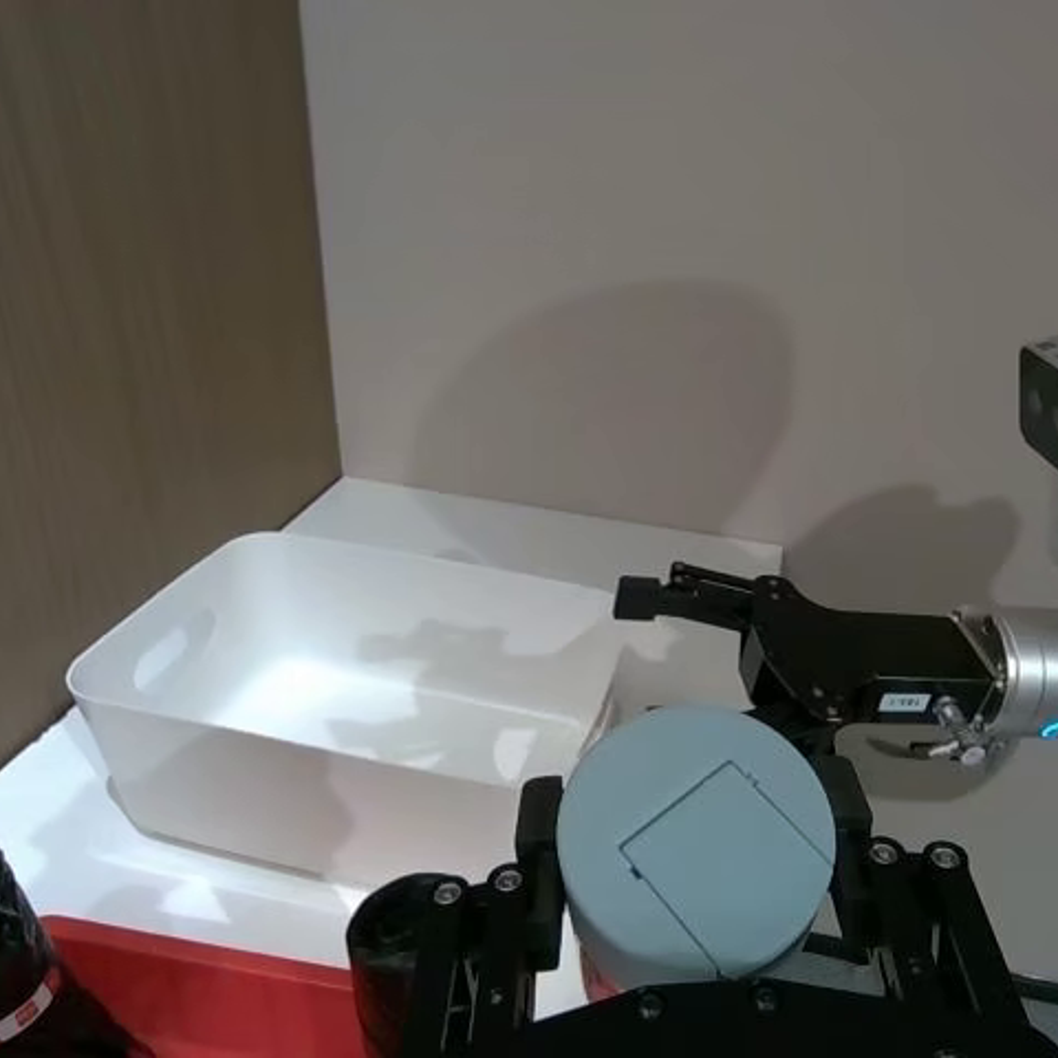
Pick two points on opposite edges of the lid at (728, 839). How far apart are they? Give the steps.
Physical span ≈ 5.0 cm
Endpoints: (559, 856), (833, 830)
Apparent span = sqrt((833 - 559)^2 + (856 - 830)^2) = 275 px
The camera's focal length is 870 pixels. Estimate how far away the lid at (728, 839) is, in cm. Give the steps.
Distance from the camera = focal length * physical span / apparent span = 870 * 5.0 / 275 = 15.8 cm
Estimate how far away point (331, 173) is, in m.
0.83
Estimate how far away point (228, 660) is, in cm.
63.1
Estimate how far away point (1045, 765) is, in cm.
101.7
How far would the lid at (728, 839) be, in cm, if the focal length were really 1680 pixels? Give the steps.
Distance from the camera = focal length * physical span / apparent span = 1680 * 5.0 / 275 = 30.5 cm
